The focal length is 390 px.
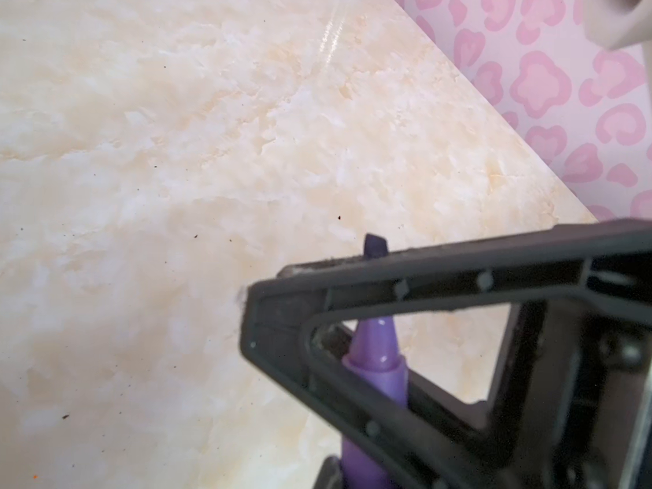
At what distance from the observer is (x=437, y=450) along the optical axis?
0.233 ft

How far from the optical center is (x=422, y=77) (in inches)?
21.15

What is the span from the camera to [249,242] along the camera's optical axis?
314 mm

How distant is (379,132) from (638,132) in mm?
369

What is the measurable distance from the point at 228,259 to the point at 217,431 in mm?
113

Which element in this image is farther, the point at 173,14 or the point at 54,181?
the point at 173,14

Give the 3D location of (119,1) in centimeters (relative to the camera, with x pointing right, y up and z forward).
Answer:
(-19.5, 21.8, 40.8)

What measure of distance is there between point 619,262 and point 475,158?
0.461 meters

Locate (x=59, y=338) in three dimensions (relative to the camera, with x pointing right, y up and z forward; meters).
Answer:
(-0.151, -0.051, 0.243)

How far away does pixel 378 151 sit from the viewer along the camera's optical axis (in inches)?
16.66

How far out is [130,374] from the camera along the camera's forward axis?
243 mm

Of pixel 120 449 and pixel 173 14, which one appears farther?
pixel 173 14

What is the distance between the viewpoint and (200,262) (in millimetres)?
293

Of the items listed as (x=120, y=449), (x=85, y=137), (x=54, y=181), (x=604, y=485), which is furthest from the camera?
(x=85, y=137)

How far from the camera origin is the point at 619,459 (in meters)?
0.055

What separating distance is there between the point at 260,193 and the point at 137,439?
0.189 metres

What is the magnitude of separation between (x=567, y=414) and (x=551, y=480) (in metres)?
0.011

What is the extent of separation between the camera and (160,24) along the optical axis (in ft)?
1.347

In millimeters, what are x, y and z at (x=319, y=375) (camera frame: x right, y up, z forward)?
(-1, -25, 79)

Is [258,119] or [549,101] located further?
[549,101]

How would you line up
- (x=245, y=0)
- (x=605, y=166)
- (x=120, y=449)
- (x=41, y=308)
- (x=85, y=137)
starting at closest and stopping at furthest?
(x=120, y=449), (x=41, y=308), (x=85, y=137), (x=245, y=0), (x=605, y=166)

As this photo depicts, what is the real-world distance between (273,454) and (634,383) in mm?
227

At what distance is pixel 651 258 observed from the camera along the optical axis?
0.181 feet
